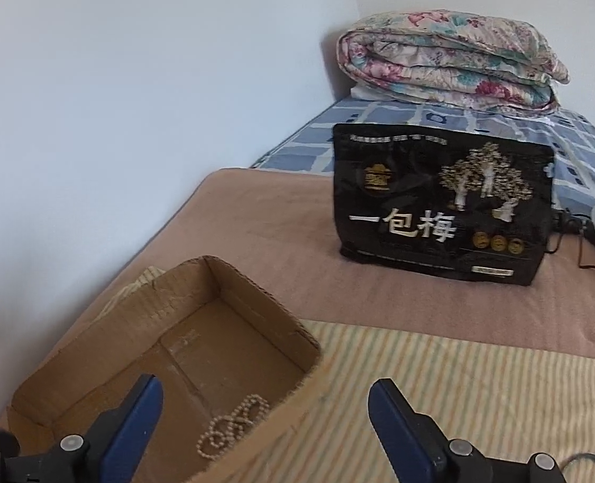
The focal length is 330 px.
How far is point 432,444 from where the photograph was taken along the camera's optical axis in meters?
0.07

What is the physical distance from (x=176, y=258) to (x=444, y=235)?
0.33 m

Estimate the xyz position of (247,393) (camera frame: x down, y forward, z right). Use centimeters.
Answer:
(12.3, 24.1, -3.9)

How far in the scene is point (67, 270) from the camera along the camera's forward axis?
357mm

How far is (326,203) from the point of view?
472 millimetres

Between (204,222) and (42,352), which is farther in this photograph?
(204,222)

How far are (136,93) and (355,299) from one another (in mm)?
421

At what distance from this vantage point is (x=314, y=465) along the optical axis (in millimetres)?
194

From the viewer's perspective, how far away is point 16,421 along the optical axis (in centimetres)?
17.6

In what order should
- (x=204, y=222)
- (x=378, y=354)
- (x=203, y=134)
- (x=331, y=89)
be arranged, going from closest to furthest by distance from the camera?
(x=378, y=354)
(x=204, y=222)
(x=203, y=134)
(x=331, y=89)

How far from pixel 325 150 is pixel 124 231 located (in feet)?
1.43

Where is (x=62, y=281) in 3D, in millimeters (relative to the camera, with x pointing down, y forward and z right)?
(44, 350, -311)

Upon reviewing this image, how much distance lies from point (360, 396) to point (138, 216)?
0.41 metres

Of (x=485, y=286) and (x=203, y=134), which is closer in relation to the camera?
(x=485, y=286)

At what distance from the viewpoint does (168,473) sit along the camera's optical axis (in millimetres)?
189

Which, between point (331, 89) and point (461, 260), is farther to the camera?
point (331, 89)

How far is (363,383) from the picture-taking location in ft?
0.80

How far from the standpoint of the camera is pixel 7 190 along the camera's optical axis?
0.27 m

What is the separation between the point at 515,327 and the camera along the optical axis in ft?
0.85

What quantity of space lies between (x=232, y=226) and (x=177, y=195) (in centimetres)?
14.1

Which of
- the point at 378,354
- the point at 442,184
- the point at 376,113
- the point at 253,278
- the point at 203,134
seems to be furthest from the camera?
the point at 376,113

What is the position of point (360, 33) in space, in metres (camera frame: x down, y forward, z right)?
(-0.640, 0.832, 0.206)

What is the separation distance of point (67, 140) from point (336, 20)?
3.439ft
